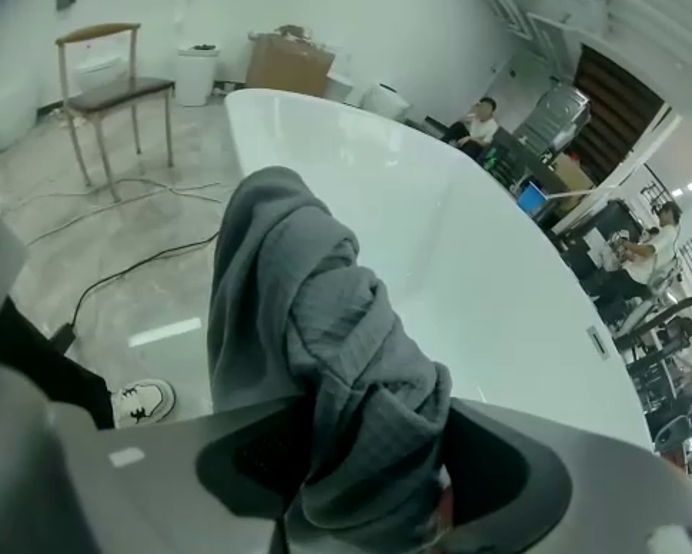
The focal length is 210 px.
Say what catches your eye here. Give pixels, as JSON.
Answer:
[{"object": "cloth", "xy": [308, 304]}]

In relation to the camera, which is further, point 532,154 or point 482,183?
point 532,154

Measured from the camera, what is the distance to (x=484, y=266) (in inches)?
22.84

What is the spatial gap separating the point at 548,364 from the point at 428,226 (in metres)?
0.58

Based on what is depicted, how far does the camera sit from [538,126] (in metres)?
1.75

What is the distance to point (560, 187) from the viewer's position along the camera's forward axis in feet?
4.52

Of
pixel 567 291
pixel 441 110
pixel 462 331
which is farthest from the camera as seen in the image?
pixel 441 110

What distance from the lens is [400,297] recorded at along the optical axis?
0.74 m

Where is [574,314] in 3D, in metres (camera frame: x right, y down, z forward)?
(0.614, 0.093, 0.384)

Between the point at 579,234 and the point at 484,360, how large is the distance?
2665 millimetres

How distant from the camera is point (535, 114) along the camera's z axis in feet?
5.67

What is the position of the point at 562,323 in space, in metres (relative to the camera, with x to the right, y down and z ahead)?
(0.595, 0.121, 0.407)

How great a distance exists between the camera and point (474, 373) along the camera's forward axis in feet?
1.98

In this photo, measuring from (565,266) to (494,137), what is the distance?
2.27 meters

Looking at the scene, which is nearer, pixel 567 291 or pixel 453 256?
pixel 567 291

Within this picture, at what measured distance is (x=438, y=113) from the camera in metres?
3.02

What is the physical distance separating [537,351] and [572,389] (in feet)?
0.55

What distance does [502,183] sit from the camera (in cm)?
214.7
